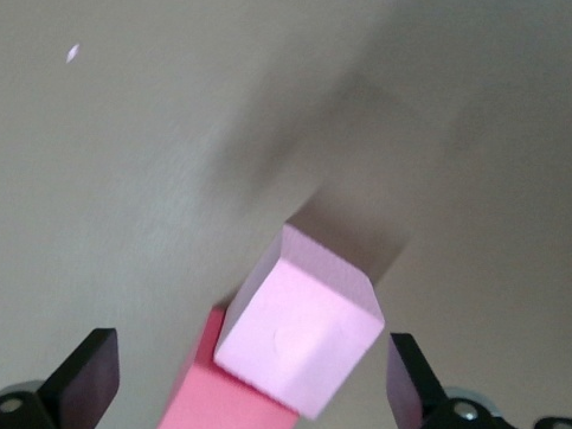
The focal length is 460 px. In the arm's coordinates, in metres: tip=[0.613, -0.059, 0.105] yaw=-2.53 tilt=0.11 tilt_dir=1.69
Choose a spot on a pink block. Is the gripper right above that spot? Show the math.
Pink block: at (302, 320)
Going straight down, the gripper lands at: (265, 295)
Gap right in the image ≈ 0.017 m
Gap up in the image ≈ -0.013 m
Image right, in the arm's axes = (cos(yaw), sin(yaw)) = (cos(-2.53), sin(-2.53)) = (-0.819, -0.574)
Image up, in the arm's axes = (-sin(yaw), cos(yaw)) = (0.574, -0.819)
Move = gap right × image right + gap up × image up = 0.017 × (-0.819, -0.574) + (-0.013) × (0.574, -0.819) = (-0.021, 0.001) m
Goal = tip + move = (0.613, -0.059) + (-0.021, 0.001) = (0.592, -0.058) m
Distance to move = √((-0.021)² + 0.001²) = 0.021 m
Lined up (within 0.02 m)? 0.021 ≥ 0.02, so no
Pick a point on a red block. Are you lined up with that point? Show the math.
Red block: at (225, 416)
Going straight down, the gripper lands at: (265, 295)
Gap right in the image ≈ -0.022 m
Gap up in the image ≈ -0.066 m
Image right, in the arm's axes = (cos(yaw), sin(yaw)) = (cos(-2.53), sin(-2.53)) = (-0.819, -0.574)
Image up, in the arm's axes = (-sin(yaw), cos(yaw)) = (0.574, -0.819)
Move = gap right × image right + gap up × image up = -0.022 × (-0.819, -0.574) + (-0.066) × (0.574, -0.819) = (-0.020, 0.067) m
Goal = tip + move = (0.613, -0.059) + (-0.020, 0.067) = (0.593, 0.008) m
Distance to move = √((-0.020)² + 0.067²) = 0.070 m
Lined up (within 0.02 m)? 0.070 ≥ 0.02, so no
